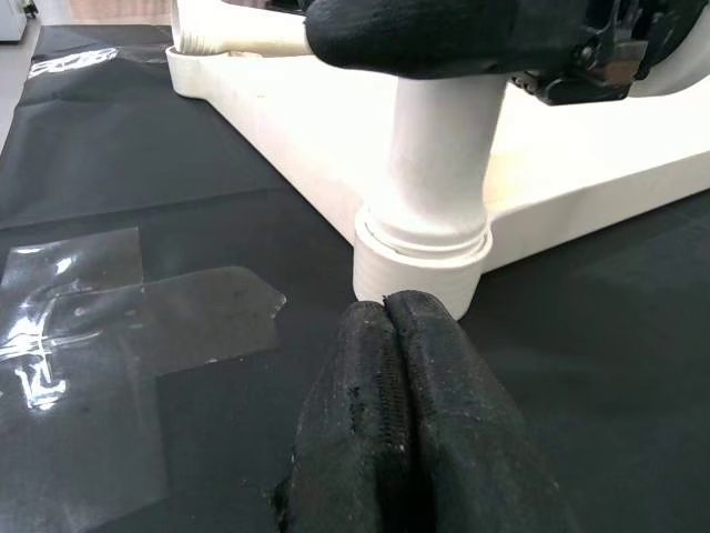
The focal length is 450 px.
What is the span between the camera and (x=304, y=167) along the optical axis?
9.31 inches

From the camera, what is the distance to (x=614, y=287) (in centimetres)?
20.2

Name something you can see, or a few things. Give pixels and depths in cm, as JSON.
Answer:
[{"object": "socket", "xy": [421, 267], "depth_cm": 12.5}]

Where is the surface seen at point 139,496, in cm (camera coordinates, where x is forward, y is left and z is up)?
(11.6, 5.7, -6.0)

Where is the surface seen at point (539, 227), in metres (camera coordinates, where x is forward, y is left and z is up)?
(0.195, -0.079, 0.018)

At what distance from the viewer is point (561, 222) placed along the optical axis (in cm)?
20.2

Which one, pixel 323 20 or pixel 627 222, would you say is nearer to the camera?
pixel 323 20

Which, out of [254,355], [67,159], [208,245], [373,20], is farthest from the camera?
[67,159]

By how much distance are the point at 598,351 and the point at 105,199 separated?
0.791 ft

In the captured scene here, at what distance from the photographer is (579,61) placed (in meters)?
0.107

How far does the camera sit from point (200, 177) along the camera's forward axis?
25.8 cm

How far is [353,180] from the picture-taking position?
20.4cm

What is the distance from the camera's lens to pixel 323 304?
0.179 m

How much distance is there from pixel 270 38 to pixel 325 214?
23.2cm

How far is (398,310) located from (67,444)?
0.361 ft

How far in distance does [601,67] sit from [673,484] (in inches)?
4.70

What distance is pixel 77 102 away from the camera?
338 millimetres
